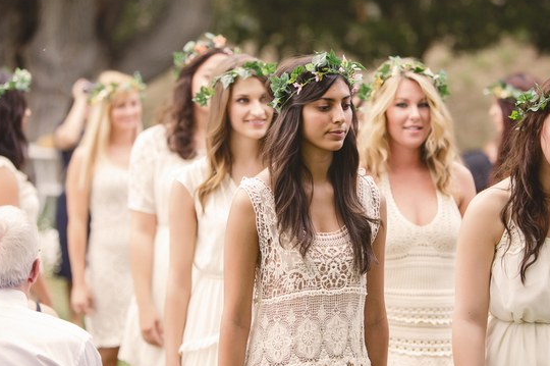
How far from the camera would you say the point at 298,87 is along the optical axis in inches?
242

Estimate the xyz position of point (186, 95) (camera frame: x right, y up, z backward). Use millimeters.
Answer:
(-484, 481, -9094)

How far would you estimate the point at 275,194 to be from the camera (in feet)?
19.7

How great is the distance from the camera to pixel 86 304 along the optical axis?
432 inches

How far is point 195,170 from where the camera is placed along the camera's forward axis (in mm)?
7638

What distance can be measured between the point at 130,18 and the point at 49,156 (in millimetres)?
9463

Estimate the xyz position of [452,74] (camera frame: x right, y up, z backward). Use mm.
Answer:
(4453, 2705, -41515)

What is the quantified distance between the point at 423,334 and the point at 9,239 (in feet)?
8.53

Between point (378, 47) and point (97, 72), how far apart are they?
477 centimetres

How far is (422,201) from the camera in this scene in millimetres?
8223

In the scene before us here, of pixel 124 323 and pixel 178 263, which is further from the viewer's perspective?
pixel 124 323

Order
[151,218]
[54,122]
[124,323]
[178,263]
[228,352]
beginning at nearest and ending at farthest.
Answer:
[228,352]
[178,263]
[151,218]
[124,323]
[54,122]

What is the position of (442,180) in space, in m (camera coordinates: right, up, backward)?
(0.84, 0.01, -8.30)

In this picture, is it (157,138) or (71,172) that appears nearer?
(157,138)

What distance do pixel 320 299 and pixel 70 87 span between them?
20.4 meters

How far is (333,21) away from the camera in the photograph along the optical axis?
1132 inches

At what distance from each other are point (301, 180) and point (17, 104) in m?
3.67

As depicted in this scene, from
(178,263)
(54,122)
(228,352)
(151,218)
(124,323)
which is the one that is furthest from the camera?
(54,122)

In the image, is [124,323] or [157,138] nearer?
[157,138]

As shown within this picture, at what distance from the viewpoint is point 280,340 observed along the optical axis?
5.91 m

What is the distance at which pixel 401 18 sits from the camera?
2894 cm

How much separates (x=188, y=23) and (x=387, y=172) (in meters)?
19.2

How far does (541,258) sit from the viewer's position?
6.19 m
